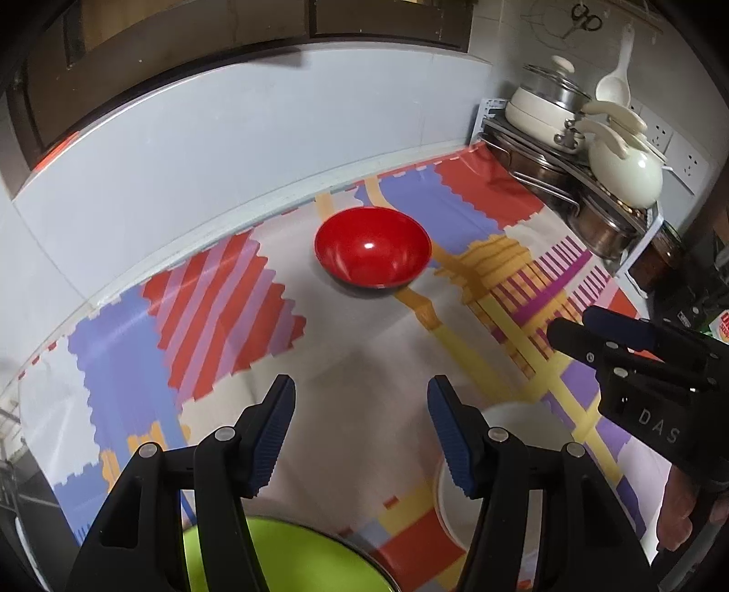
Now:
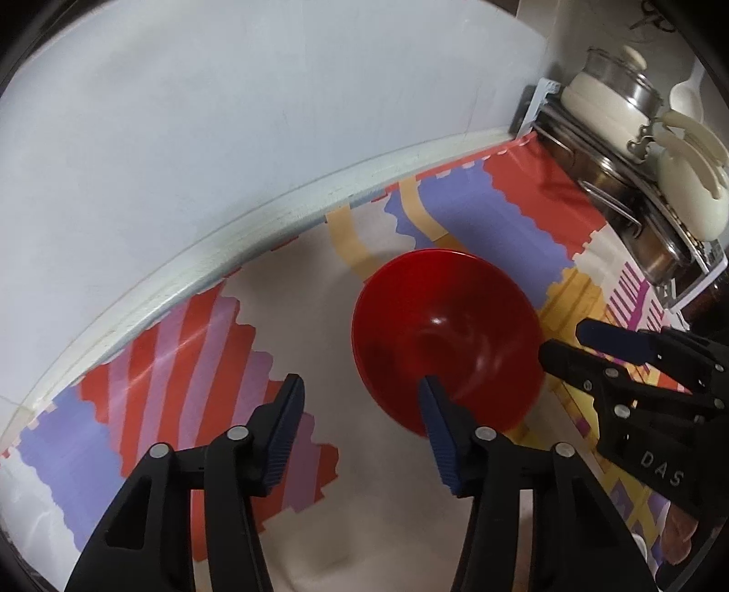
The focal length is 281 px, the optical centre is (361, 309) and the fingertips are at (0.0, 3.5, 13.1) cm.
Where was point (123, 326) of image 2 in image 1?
[186, 248]
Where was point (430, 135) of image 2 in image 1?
[389, 149]
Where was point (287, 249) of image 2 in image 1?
[291, 214]
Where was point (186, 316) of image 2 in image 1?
[227, 247]
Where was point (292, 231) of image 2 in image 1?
[294, 204]
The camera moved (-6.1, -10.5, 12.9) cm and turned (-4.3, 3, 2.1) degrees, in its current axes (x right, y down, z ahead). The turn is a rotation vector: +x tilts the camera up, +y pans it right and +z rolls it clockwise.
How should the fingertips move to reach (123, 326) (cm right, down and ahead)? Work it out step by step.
In image 1: (186, 248)
Lens distortion: too large to triangulate
Depth ≈ 15.7 cm
Right of the camera ≈ -18.3 cm
Down from the camera ≈ 1.3 cm
From the fingertips = (right, down, depth) - fingertips = (-18.3, 1.3, 15.7) - (0.0, 3.5, 13.1) = (-18.3, -2.2, 2.6) cm
Between the fingers? no
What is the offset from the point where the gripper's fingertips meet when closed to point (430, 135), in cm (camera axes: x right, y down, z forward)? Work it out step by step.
In image 1: (389, 149)
Lens distortion: too large to triangulate
Depth ≈ 25.6 cm
Right of the camera ≈ 7.5 cm
Down from the camera ≈ -18.9 cm
From the fingertips = (right, down, depth) - fingertips = (7.5, -18.9, 25.6) - (0.0, 3.5, 13.1) = (7.5, -22.4, 12.5) cm
Between the fingers? no
